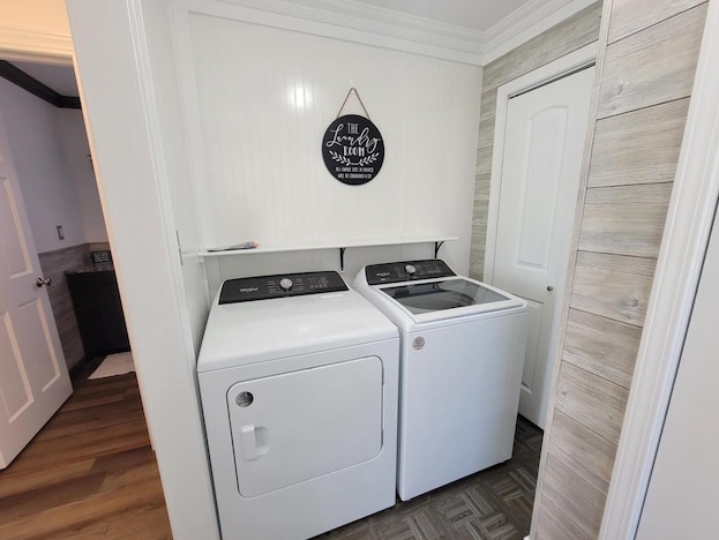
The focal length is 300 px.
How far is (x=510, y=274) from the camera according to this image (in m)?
2.03

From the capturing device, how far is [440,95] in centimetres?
199

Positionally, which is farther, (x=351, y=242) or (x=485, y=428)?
(x=351, y=242)

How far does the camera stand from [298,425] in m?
1.17

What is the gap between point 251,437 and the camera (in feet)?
3.63

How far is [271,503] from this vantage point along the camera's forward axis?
3.95 feet

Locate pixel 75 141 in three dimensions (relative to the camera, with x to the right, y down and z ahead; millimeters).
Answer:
(-2769, -1255, 2926)

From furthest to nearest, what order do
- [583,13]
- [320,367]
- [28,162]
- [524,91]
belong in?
[28,162] > [524,91] > [583,13] > [320,367]

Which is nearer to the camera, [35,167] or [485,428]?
[485,428]

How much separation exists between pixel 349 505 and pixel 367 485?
12 cm

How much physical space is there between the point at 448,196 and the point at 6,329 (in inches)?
113

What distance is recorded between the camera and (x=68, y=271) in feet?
8.86

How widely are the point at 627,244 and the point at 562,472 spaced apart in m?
0.84

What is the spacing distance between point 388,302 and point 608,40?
1.18 metres

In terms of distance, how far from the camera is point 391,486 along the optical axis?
4.65 feet

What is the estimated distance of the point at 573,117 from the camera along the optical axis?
5.16 ft

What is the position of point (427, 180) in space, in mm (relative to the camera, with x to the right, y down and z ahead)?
(479, -628, 2092)

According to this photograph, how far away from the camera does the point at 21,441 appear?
1788 millimetres

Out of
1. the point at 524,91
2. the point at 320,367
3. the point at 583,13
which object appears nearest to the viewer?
the point at 320,367

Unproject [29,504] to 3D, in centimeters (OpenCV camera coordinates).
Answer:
(-165, 117, 149)

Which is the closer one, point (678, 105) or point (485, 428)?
point (678, 105)

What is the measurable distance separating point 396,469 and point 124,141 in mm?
1672

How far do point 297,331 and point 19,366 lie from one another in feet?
6.41
